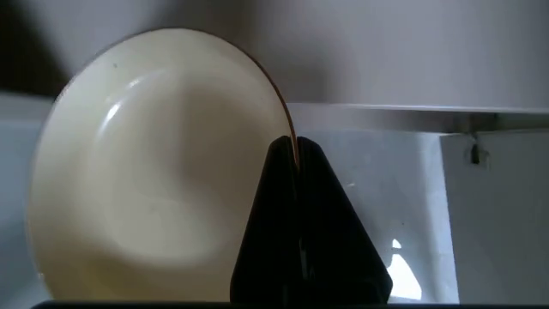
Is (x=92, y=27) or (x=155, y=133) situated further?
(x=92, y=27)

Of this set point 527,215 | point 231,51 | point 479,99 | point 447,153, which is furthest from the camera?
point 447,153

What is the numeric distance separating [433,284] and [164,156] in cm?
64.6

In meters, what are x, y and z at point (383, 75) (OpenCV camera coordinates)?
(0.078, -0.057, 0.202)

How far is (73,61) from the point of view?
255mm

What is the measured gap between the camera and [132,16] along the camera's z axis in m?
0.245

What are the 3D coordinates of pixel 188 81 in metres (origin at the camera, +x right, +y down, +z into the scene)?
(-0.048, -0.041, 0.157)

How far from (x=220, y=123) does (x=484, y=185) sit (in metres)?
0.346

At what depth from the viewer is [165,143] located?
165 mm

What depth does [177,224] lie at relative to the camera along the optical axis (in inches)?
6.38

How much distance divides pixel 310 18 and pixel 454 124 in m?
0.334

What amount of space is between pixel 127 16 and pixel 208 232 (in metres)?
0.208

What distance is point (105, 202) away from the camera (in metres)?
0.163

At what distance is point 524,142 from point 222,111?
285mm

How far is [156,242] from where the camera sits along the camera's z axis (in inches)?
6.33

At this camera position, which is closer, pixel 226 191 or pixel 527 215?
pixel 226 191

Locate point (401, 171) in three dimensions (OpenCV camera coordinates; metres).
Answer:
(0.263, 0.036, 0.580)

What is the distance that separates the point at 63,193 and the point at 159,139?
0.197ft

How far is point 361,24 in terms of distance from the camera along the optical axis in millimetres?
205

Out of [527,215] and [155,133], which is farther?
[527,215]

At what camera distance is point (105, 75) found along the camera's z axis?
159mm

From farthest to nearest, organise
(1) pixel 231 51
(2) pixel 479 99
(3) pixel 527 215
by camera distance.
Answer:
(3) pixel 527 215 > (2) pixel 479 99 > (1) pixel 231 51

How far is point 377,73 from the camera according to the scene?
0.667ft
